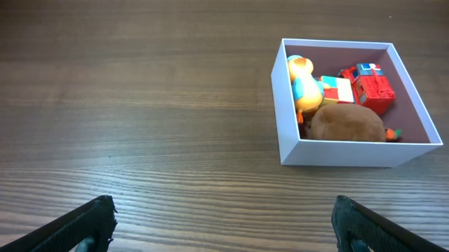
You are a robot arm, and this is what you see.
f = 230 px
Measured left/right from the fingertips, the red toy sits 23.6 centimetres right.
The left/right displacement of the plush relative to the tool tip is 17.0 centimetres right.
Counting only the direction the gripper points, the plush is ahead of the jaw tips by 22.2 centimetres.
